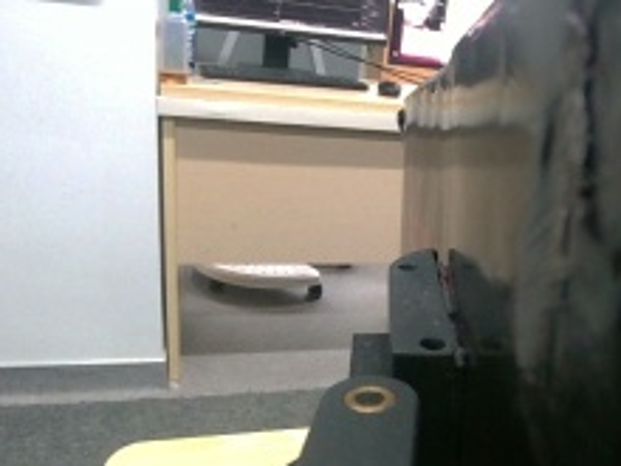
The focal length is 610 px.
- Quick sanity check: the spot at <509, 258> more than 0.041 metres out from the camera? Return a boolean.
= True
- I'd like the distance from the camera to the spot at <246, 297>. [metres] No need to be exact. Digits only.
= 2.0
- what depth is the spot at <263, 91> at
[metres] No need to be exact. Digits only.
= 1.5
- distance camera the spot at <91, 331>
[metres] No need to be exact. Digits only.
= 1.5
